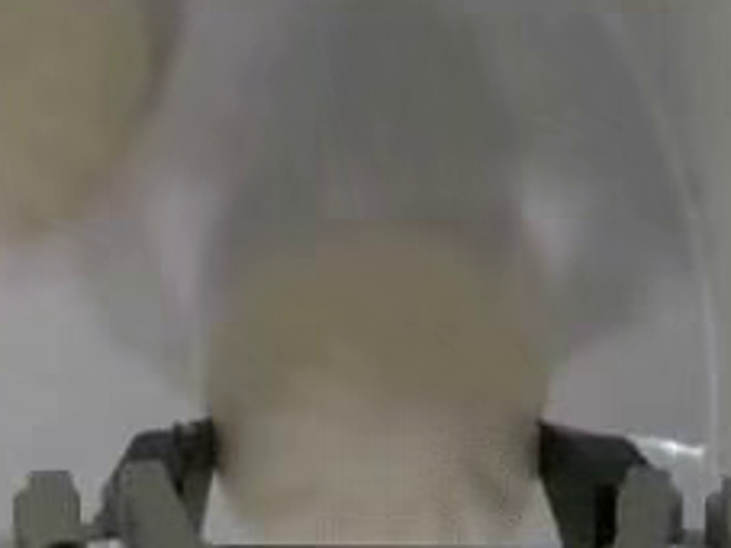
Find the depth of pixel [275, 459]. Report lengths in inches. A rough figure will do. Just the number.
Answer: 9
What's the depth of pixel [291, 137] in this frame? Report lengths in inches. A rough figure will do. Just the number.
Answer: 10
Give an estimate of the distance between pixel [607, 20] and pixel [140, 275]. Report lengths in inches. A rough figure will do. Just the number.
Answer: 5
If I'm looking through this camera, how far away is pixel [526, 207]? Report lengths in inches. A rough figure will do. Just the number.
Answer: 10
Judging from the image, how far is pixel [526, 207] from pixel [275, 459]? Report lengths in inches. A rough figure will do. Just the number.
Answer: 3
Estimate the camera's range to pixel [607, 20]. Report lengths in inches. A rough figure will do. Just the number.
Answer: 9
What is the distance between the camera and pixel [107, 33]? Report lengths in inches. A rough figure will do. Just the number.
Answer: 9
